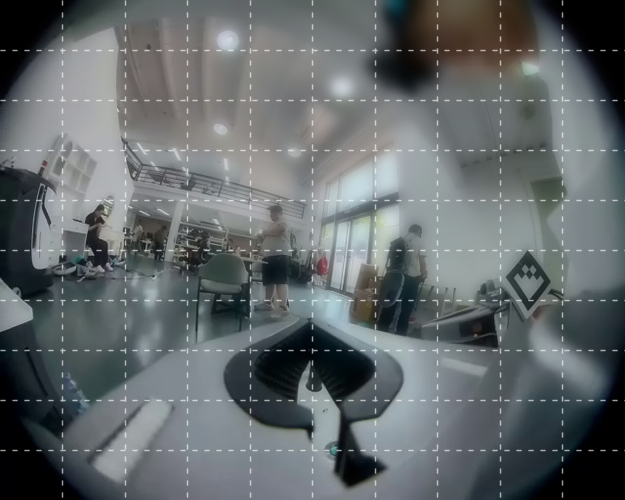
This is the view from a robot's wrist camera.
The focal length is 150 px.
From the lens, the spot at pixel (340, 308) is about 2.86 meters away.
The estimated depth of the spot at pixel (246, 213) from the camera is 5.62 meters.
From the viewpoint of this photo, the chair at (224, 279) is 1.20 meters away.
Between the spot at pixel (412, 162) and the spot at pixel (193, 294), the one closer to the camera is the spot at pixel (193, 294).
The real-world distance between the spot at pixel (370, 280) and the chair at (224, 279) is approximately 2.31 meters.
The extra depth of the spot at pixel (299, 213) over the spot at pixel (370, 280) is 4.51 meters.
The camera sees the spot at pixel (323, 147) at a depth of 5.50 meters.
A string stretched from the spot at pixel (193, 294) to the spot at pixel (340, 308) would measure 2.72 meters.
